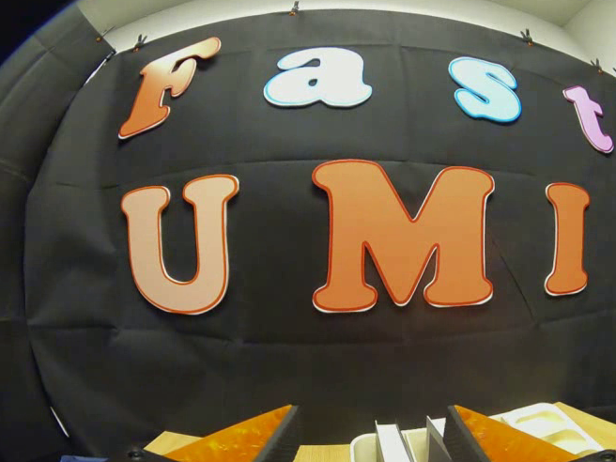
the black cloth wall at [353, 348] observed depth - 545 mm.
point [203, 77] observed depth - 662 mm.
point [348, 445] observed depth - 529 mm.
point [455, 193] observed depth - 540 mm.
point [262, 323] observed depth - 568 mm.
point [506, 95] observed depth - 572 mm.
